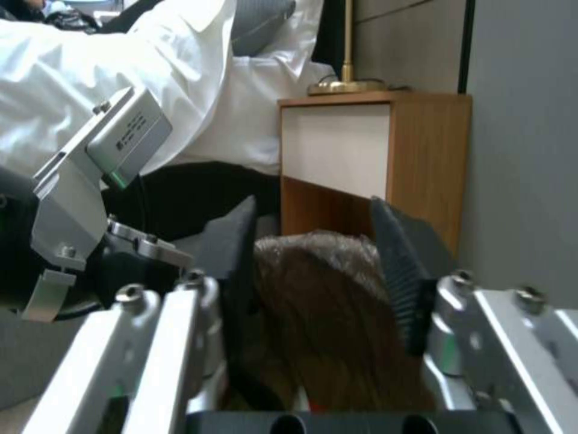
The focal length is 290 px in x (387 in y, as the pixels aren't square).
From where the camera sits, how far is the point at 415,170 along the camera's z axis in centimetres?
54.3

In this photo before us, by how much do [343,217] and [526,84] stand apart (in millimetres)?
511

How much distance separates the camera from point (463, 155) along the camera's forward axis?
2.071 feet

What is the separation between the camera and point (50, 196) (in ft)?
0.630

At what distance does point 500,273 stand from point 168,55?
83.0cm

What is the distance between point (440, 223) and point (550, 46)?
1.039 feet

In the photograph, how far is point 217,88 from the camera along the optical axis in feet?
2.012

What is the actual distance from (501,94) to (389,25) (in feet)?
1.078

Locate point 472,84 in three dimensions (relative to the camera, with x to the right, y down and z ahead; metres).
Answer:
(0.428, -0.235, 0.669)

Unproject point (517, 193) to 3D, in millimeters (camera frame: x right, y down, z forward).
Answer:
(510, -44, 641)

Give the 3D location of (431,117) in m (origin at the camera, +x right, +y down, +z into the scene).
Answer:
(0.271, -0.144, 0.547)

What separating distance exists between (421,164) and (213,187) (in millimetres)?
462

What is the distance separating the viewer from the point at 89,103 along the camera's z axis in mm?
508

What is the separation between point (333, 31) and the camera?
91.0cm

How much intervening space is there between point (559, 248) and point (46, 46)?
1.024 metres

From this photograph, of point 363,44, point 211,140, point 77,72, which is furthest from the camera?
point 363,44

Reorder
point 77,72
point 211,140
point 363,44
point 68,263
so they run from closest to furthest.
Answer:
point 68,263, point 77,72, point 211,140, point 363,44

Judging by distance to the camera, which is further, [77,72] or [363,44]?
[363,44]

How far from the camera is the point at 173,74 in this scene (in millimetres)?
558

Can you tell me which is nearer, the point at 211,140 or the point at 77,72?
the point at 77,72

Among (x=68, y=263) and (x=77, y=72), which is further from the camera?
(x=77, y=72)

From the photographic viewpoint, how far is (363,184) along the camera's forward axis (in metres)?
0.572

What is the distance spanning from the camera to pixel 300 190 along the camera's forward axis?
83.2cm
